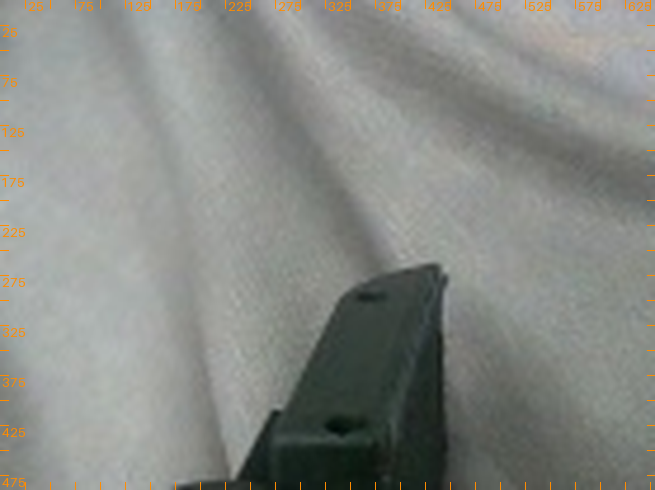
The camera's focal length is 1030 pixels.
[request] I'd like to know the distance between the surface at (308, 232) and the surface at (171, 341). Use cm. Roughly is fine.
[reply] Between the surface at (308, 232) and the surface at (171, 341), the distance is 2cm.
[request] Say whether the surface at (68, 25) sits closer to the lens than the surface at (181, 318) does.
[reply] no
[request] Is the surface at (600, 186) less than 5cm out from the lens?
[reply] no
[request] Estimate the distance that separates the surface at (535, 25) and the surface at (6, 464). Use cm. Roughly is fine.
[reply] The surface at (535, 25) and the surface at (6, 464) are 8cm apart.
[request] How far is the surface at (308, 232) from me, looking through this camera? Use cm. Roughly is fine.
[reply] Relative to the camera, the surface at (308, 232) sits at a depth of 12cm.
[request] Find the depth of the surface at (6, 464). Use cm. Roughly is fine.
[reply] Measured from the camera, the surface at (6, 464) is 12cm away.
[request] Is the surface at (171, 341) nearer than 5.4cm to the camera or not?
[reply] no
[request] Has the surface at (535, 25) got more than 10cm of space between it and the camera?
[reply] yes
